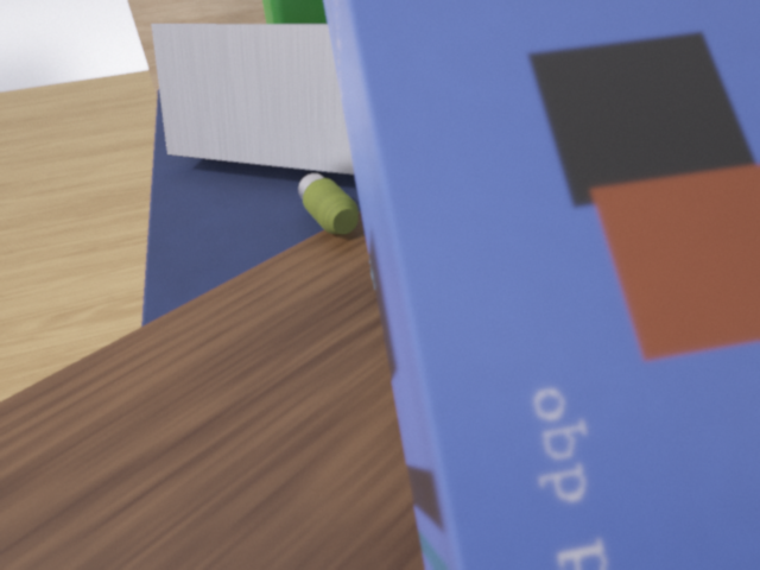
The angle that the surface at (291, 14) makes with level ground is 90°.
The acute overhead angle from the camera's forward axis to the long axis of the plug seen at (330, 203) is 24°.
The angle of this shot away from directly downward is 54°.
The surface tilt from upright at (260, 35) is 15°.
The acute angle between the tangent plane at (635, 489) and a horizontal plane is 38°.
